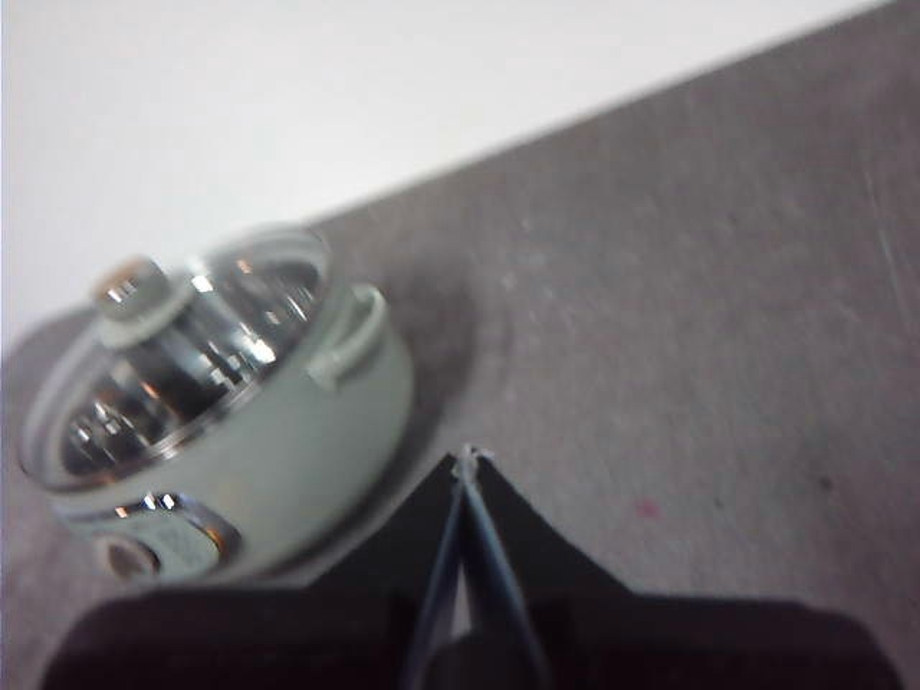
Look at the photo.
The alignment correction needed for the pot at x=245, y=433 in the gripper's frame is 0.127 meters to the left and 0.107 meters down.
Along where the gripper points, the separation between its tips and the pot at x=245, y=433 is 0.207 meters.
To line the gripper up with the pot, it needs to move 0.127 meters to the left.
